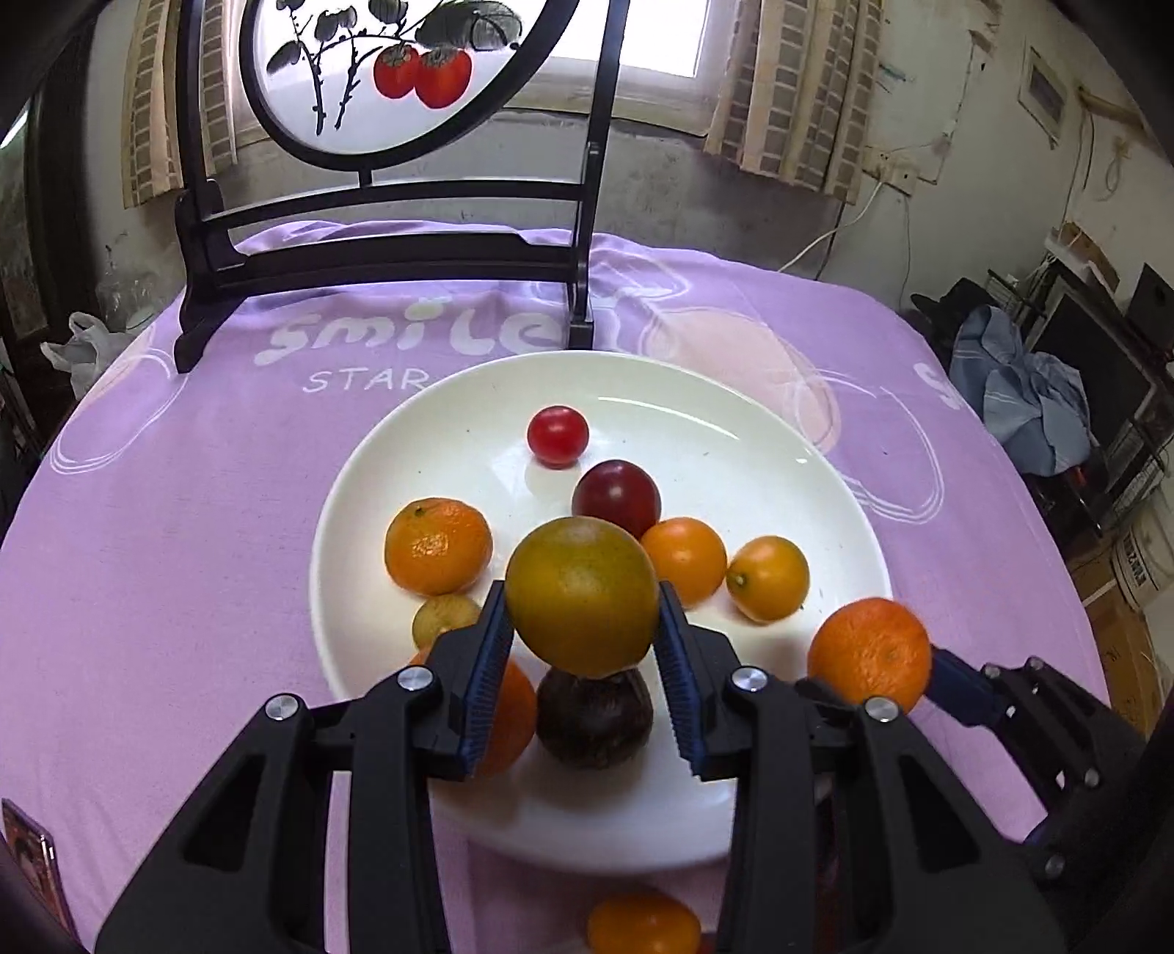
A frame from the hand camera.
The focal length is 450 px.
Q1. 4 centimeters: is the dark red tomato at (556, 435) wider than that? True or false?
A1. False.

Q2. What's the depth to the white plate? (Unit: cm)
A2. 24.8

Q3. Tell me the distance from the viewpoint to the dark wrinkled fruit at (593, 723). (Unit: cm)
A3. 13.1

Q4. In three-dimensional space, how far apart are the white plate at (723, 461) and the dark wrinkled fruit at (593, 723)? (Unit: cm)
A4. 16.6

